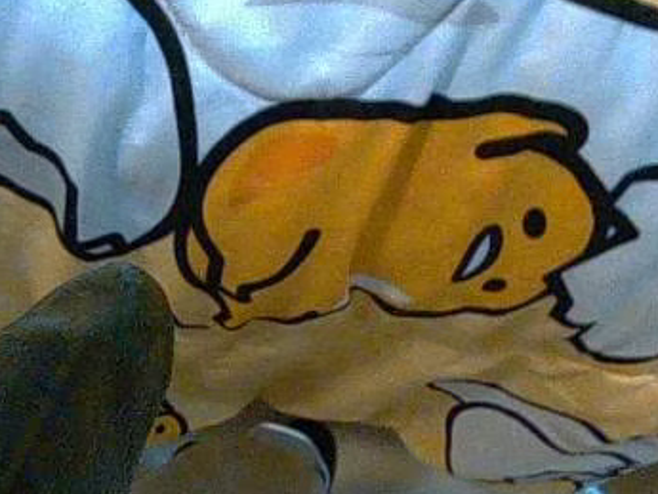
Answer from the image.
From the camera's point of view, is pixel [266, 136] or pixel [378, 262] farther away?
pixel [378, 262]

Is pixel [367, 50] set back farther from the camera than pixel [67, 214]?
no

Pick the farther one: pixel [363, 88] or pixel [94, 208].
pixel [94, 208]

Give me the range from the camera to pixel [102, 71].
0.20 m

